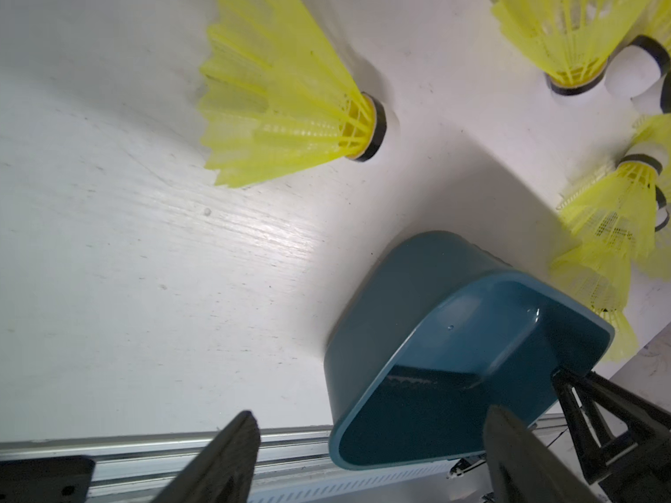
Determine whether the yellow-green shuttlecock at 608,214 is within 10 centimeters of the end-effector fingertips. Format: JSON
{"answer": false}
